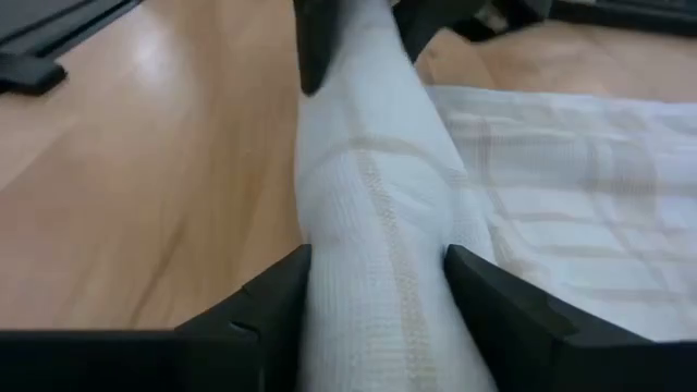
Work out whether the spot at column 478, row 344 or the spot at column 625, row 296 is the more distant one.
[1] the spot at column 625, row 296
[2] the spot at column 478, row 344
Answer:
1
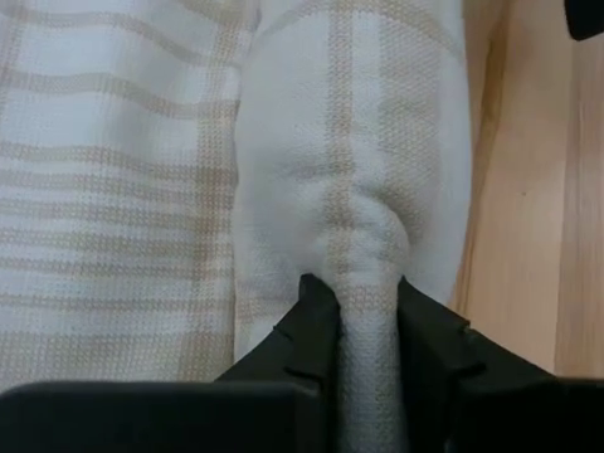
Work out whether the spot at column 449, row 161 or the spot at column 218, row 30 is the more distant one.
[1] the spot at column 218, row 30
[2] the spot at column 449, row 161
Answer:
1
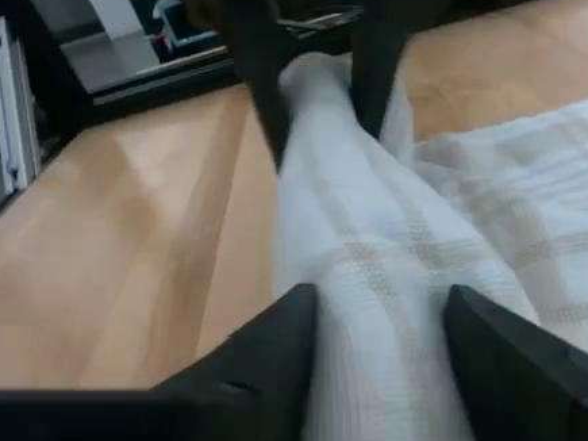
Work out whether the spot at column 510, row 288 or the spot at column 383, row 37 is the more distant one.
[1] the spot at column 383, row 37
[2] the spot at column 510, row 288
Answer:
1
